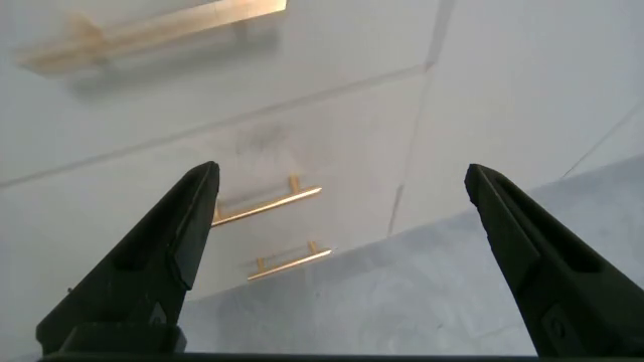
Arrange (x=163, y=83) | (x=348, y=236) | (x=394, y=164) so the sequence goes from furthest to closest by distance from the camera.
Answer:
(x=348, y=236) → (x=394, y=164) → (x=163, y=83)

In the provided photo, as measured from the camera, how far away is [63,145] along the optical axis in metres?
0.271

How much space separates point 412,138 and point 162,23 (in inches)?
13.10

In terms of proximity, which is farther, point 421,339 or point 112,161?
point 421,339

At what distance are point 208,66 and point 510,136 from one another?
51.2 cm

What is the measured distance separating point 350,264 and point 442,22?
0.612m

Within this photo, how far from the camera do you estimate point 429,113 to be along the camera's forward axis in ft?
1.389

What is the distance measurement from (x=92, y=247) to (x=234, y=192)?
186 mm

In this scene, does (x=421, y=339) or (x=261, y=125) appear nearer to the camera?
(x=261, y=125)

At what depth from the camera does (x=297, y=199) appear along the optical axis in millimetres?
444

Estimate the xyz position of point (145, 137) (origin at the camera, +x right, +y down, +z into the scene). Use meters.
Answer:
(-0.158, -0.038, 0.296)

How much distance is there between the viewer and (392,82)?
354 mm

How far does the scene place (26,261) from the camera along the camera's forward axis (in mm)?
382

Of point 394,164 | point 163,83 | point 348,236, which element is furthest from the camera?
point 348,236

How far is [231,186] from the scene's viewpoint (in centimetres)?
39.9

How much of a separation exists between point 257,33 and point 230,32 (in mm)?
20

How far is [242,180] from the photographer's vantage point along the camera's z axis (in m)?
0.397

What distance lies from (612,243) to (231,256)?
85.2 centimetres

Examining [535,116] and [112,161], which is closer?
[112,161]

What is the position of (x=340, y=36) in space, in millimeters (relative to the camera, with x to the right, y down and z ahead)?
(17, -123, 285)

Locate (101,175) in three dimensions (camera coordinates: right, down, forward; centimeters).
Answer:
(-21.0, -0.3, 31.3)

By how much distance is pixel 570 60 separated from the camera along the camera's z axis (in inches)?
17.09

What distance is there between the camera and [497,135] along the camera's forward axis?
54.2cm
